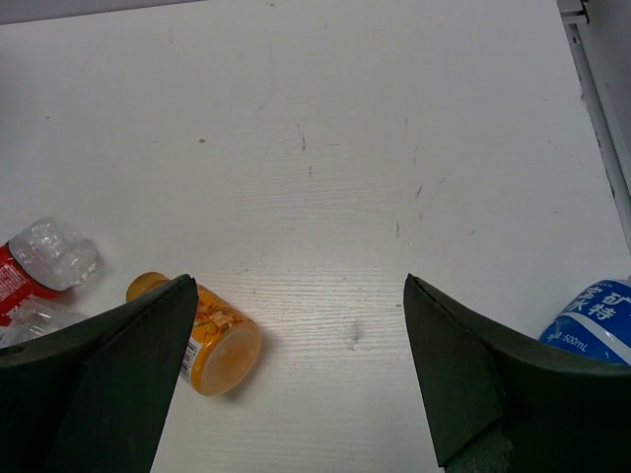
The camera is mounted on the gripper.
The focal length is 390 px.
Pick the nearer of the spot at pixel column 486, row 437 and the spot at pixel column 206, row 257.
[1] the spot at pixel column 486, row 437
[2] the spot at pixel column 206, row 257
=> 1
Pick the nearer of the spot at pixel column 312, row 339 and the spot at pixel column 567, row 21.
[1] the spot at pixel column 312, row 339
[2] the spot at pixel column 567, row 21
=> 1
Pick the nearer of the spot at pixel column 300, row 454 and the spot at pixel column 74, row 443.
[1] the spot at pixel column 74, row 443
[2] the spot at pixel column 300, row 454
=> 1
Let me know the depth of the spot at pixel column 359, row 442.
[1] 29cm
[2] 15cm
=> 1
The spot at pixel column 206, row 257 is how far from the spot at pixel column 300, row 454?
[1] 19cm
[2] 13cm
[3] 27cm
[4] 9cm
=> 1
Determine the distance from the spot at pixel column 486, row 437 to the spot at pixel column 312, row 339.
[1] 25cm
[2] 13cm
=> 1
